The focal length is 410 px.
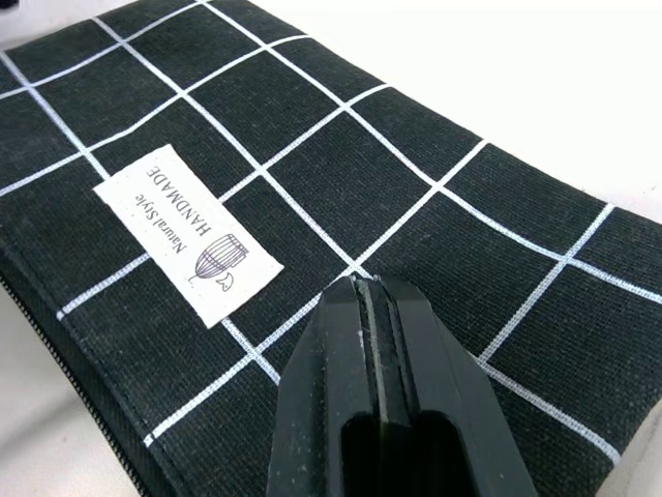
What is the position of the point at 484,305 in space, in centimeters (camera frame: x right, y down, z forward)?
(3.7, 1.3, 9.6)

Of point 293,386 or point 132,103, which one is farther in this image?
point 132,103

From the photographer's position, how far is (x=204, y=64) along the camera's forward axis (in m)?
0.142

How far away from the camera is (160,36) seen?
15.0 centimetres

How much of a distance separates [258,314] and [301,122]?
0.063 meters

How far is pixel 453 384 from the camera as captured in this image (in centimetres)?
6.0

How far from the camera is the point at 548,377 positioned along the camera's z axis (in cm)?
8.5

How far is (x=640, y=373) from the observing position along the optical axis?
8.4 centimetres

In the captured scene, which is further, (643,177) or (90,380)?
(643,177)

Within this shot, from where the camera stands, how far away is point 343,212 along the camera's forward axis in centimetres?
11.1

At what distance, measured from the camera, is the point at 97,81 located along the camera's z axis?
0.456 ft

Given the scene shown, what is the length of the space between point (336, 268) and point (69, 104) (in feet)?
0.353

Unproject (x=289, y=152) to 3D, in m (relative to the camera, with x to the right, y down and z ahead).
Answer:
(-0.012, -0.029, 0.122)

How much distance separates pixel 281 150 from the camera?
0.122 m

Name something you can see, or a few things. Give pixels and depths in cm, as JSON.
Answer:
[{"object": "small white label", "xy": [187, 234], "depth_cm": 10.9}]

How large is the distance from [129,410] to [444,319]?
7.2 cm

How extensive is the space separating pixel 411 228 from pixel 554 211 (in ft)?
0.128

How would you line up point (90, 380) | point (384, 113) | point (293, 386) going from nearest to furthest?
point (293, 386) < point (90, 380) < point (384, 113)
